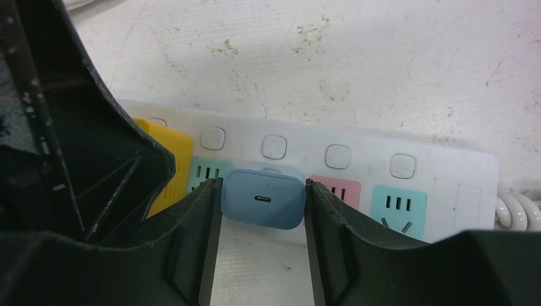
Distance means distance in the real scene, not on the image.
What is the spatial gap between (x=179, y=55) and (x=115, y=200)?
16.3 centimetres

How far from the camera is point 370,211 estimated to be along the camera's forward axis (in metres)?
0.173

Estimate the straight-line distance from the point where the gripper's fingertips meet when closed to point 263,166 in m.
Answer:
0.033

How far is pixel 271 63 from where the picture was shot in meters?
0.218

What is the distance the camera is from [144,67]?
0.225 metres

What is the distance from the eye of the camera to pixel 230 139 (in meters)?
0.187

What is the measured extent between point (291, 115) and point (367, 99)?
0.059m

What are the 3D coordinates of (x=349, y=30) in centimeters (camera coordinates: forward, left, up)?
(21.6, -6.4, 9.6)

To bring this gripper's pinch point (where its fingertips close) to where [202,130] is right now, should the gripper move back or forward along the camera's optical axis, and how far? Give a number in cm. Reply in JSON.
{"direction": "forward", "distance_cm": 4.0}

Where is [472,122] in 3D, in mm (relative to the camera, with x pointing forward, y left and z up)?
(205, -153, 22)

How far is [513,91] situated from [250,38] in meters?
0.204

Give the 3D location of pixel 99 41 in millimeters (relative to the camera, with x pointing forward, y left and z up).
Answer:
(230, 141, 93)

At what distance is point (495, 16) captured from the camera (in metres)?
0.210

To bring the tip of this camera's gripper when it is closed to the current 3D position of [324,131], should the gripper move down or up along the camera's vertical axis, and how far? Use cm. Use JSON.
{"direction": "up", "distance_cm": 3.2}

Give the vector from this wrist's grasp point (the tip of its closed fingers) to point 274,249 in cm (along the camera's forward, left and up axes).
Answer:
(5.9, -0.7, -5.5)

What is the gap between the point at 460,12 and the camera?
0.212 metres

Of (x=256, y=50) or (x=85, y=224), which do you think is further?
(x=256, y=50)

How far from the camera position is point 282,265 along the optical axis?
20.7 centimetres

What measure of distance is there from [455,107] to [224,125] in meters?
0.172

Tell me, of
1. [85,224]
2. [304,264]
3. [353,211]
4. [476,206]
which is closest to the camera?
[85,224]

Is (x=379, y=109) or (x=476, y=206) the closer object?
(x=476, y=206)

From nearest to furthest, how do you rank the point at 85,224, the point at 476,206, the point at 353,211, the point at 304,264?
1. the point at 85,224
2. the point at 353,211
3. the point at 476,206
4. the point at 304,264

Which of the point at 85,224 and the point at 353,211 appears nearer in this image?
the point at 85,224

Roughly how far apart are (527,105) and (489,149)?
4.4 centimetres

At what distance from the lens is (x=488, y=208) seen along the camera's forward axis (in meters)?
0.167

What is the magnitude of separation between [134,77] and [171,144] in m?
0.097

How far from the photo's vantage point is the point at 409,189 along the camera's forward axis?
17.2cm
